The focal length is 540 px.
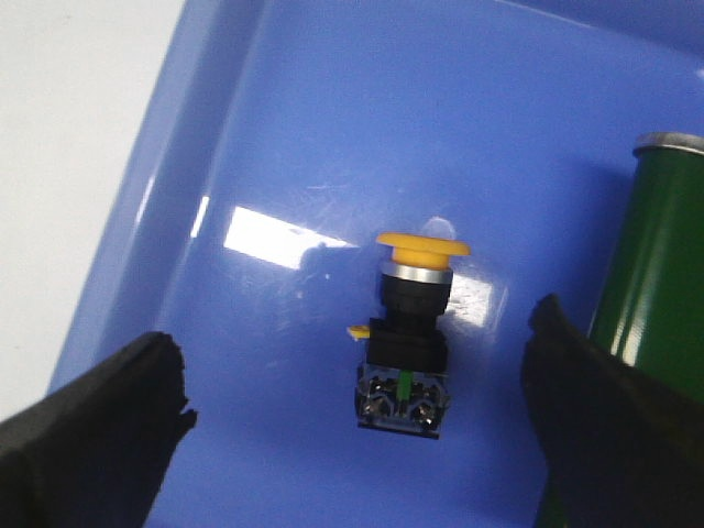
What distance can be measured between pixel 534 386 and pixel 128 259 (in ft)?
0.55

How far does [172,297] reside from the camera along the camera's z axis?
24.3cm

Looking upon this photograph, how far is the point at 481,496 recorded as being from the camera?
0.24 m

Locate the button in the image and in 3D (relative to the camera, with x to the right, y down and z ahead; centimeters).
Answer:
(409,336), at (2.2, 3.8, 21.4)

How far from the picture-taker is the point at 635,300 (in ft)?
0.59

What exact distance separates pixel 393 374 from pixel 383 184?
86 mm

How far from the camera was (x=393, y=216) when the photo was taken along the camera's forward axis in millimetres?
247

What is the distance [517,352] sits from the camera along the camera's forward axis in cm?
24.1

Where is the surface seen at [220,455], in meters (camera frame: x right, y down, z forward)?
(-0.058, 0.095, 0.240)

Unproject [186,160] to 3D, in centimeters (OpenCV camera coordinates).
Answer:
(-7.1, -3.4, 23.2)

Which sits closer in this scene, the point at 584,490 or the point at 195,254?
the point at 584,490

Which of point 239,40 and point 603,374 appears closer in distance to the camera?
point 603,374

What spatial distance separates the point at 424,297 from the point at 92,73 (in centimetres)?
18.3

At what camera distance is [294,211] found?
0.25m

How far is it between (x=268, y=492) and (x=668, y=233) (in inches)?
7.46

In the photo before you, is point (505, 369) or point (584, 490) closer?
point (584, 490)

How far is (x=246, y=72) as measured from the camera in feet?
0.83

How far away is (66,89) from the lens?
251 mm

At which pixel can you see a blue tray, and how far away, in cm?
(330,132), 25.1 cm
